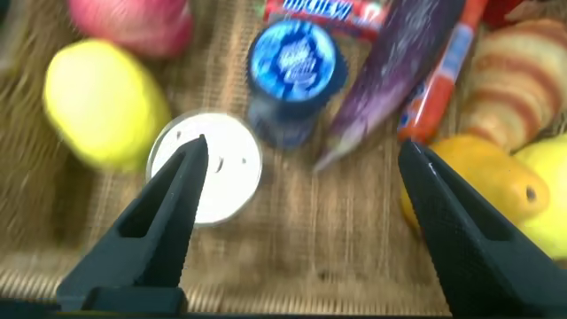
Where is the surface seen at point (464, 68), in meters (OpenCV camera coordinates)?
(0.155, -0.080, 0.242)

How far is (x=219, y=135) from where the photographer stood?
6.90 inches

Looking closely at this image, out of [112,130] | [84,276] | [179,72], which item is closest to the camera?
[84,276]

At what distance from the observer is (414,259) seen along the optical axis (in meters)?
0.21

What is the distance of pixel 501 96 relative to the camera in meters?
0.21

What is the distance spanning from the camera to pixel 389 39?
0.635 feet

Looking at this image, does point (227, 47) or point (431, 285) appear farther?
point (227, 47)

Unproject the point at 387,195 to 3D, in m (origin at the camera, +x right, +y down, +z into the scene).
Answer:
(0.081, 0.025, 0.219)

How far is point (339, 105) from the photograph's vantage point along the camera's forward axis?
23.0 cm

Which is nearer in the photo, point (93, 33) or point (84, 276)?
point (84, 276)

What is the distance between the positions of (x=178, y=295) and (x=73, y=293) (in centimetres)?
2.4

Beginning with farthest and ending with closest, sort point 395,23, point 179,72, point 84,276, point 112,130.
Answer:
point 179,72 > point 395,23 > point 112,130 > point 84,276

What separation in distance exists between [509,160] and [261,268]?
0.529 ft

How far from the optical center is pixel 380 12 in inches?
8.83

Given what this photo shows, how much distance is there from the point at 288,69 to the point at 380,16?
5.34 inches

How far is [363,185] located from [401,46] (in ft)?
0.33

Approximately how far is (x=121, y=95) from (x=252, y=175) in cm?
8.5

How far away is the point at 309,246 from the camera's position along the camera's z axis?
0.671 ft

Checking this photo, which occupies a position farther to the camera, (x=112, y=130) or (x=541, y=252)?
(x=112, y=130)

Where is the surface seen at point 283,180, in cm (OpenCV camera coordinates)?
(0.1, 1.3, 21.2)

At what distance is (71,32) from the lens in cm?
18.0

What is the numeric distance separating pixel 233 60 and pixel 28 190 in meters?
0.16

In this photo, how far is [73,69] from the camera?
15.6cm
